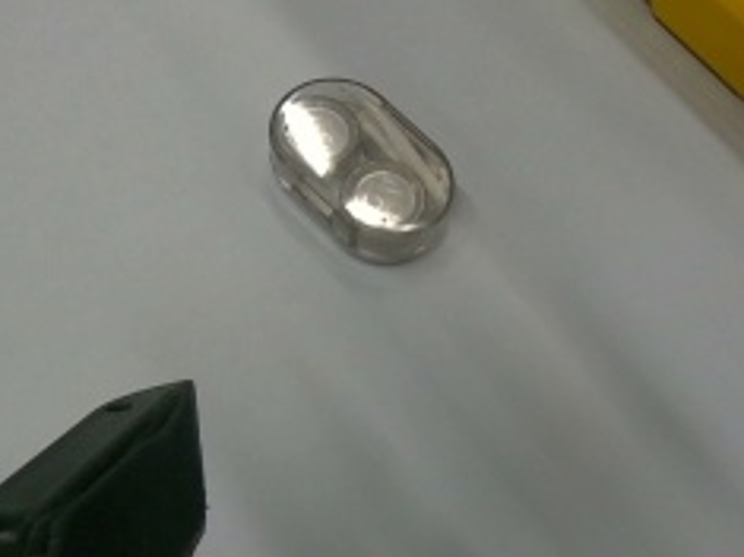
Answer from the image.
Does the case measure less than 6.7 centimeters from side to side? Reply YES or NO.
YES
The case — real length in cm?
6.5
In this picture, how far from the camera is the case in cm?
20.8
